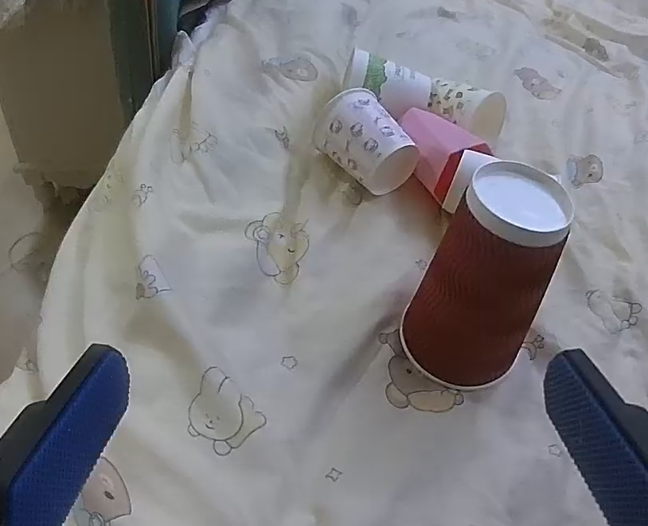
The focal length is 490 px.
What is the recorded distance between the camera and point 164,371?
0.840 feet

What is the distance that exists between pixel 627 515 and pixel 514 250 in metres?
0.176

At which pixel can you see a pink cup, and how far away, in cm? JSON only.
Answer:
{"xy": [444, 146], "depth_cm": 37.9}

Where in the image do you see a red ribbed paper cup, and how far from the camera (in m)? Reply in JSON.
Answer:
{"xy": [480, 294], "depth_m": 0.253}

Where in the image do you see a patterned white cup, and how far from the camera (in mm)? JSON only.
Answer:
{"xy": [368, 142], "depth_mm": 375}

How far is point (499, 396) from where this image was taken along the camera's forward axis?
292 millimetres

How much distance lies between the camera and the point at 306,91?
1.494 ft

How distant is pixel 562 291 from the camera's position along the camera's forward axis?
35.6cm

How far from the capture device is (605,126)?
20.18 inches

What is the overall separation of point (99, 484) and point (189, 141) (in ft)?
0.878

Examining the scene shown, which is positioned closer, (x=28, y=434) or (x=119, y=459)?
(x=28, y=434)

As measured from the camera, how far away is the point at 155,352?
0.262 metres

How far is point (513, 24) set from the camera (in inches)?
28.49

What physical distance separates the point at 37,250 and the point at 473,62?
96.3cm

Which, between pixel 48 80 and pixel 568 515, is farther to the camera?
pixel 48 80

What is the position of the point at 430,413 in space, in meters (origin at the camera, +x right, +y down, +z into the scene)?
(0.063, 0.091, 0.281)

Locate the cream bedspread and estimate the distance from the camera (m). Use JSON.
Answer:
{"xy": [301, 496], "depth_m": 0.227}

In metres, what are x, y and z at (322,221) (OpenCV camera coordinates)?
(-0.002, -0.032, 0.384)

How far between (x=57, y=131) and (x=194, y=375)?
32.25 inches

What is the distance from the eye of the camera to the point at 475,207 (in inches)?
9.27

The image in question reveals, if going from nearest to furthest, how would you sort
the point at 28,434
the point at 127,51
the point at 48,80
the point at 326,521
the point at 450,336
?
1. the point at 28,434
2. the point at 326,521
3. the point at 450,336
4. the point at 127,51
5. the point at 48,80
